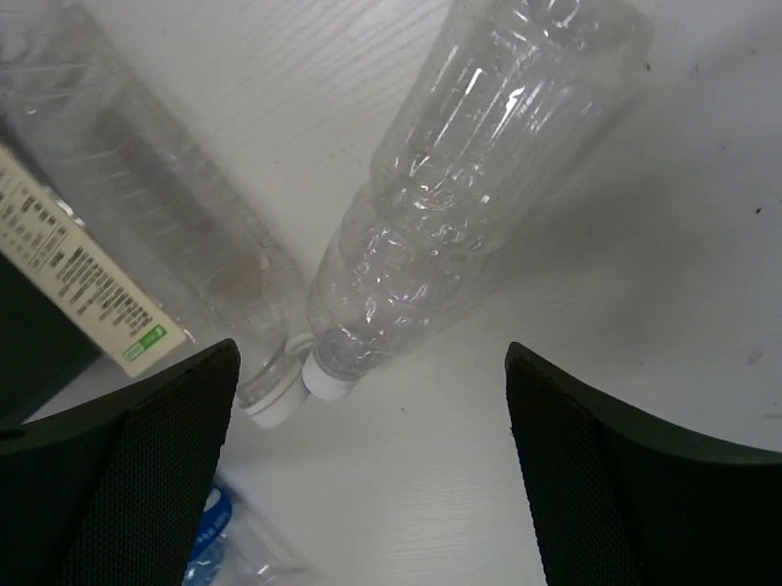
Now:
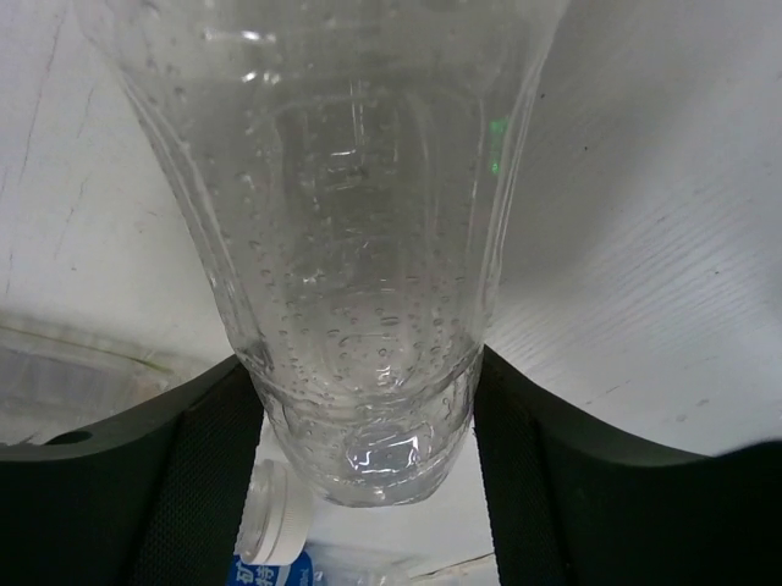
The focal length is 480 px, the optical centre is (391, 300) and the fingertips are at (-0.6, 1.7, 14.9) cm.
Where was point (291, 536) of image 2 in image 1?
[278, 408]
